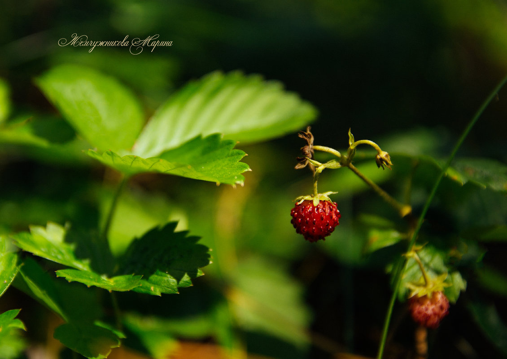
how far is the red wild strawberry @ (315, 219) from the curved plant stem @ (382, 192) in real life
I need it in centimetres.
2.1
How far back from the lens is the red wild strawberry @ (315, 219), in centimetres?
10.1
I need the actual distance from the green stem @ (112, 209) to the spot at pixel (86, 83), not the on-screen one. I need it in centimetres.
4.2
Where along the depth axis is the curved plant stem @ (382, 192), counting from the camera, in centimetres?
11.3
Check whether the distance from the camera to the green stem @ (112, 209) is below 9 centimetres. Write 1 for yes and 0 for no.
0
